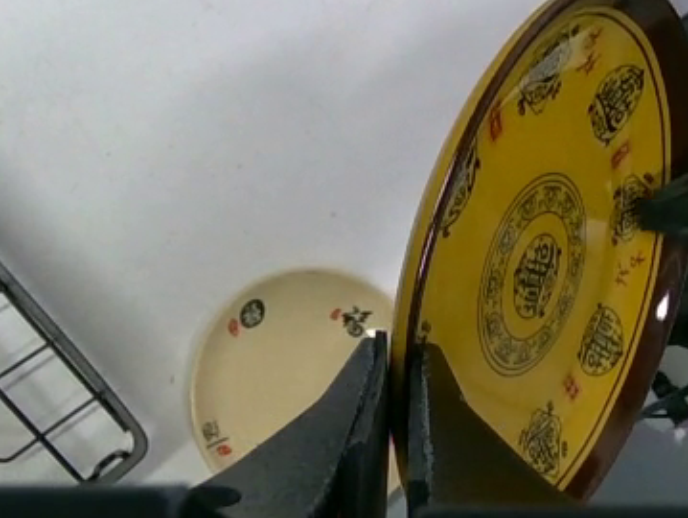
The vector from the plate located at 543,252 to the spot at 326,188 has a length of 12.4 inches.
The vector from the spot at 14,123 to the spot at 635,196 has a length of 13.9 inches.
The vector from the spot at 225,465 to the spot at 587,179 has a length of 11.8 inches.
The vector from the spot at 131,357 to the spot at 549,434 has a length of 11.2 inches.
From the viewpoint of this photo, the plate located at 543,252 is 7.8 inches away.
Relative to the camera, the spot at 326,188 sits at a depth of 19.8 inches.
